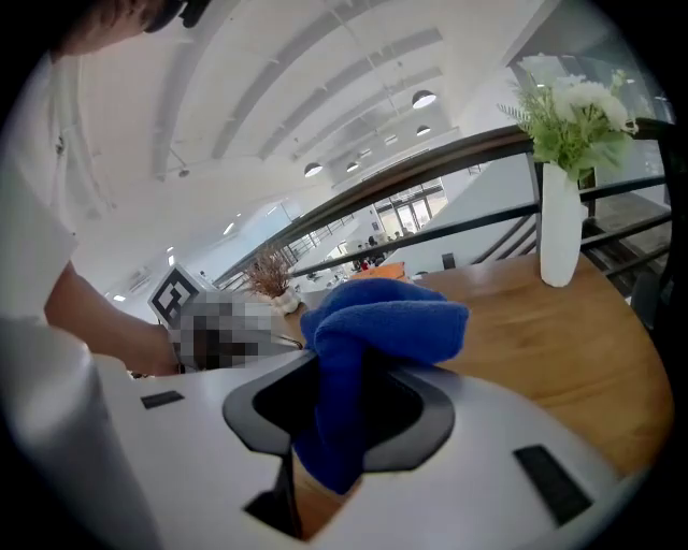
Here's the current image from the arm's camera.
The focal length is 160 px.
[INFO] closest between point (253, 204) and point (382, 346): point (382, 346)
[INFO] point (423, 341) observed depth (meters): 0.08
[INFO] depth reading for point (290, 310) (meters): 0.58
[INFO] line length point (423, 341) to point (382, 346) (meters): 0.02
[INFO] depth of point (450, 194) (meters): 5.64
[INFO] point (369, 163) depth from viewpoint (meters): 6.02
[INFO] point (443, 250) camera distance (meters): 1.83
